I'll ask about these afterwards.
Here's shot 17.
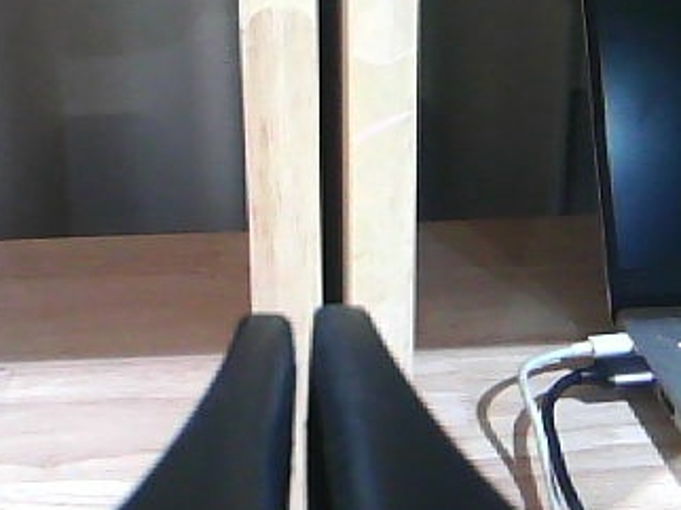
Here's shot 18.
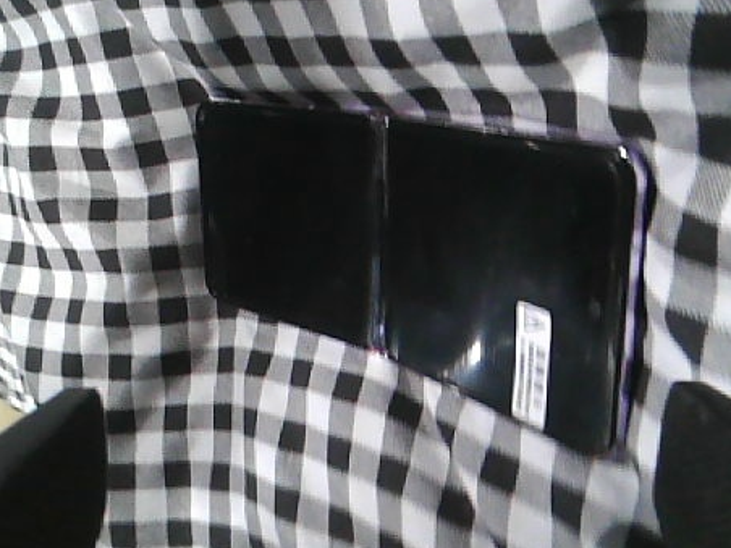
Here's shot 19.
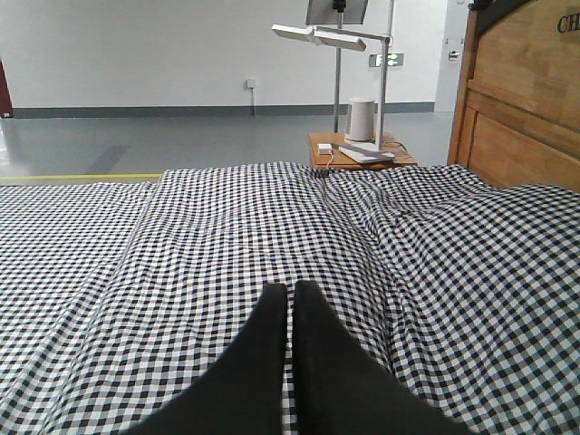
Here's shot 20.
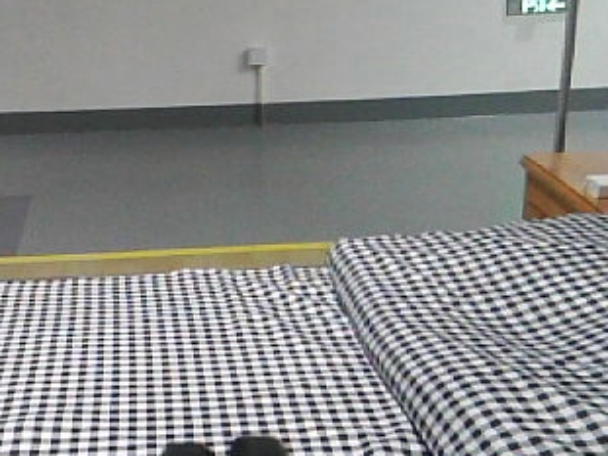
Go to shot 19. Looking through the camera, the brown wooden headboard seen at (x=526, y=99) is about 111.2 cm away.
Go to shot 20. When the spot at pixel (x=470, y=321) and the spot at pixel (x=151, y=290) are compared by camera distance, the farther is the spot at pixel (x=151, y=290).
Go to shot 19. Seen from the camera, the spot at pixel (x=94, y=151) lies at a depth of 363.7 cm.
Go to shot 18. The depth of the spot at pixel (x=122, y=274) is 30.4 cm.
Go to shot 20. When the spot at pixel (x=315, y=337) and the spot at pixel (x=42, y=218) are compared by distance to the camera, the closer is the spot at pixel (x=315, y=337).
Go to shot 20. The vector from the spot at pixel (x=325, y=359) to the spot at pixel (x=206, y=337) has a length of 17.0 cm.
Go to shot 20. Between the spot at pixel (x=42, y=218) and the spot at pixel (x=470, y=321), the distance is 254.5 cm.
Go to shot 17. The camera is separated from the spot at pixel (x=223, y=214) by 65.4 cm.
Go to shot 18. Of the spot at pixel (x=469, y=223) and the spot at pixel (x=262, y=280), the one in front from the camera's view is the spot at pixel (x=469, y=223).
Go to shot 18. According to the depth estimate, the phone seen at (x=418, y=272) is 23.4 cm from the camera.
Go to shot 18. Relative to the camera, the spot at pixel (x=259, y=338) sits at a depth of 29.6 cm.
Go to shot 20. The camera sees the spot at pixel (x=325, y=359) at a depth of 121.3 cm.
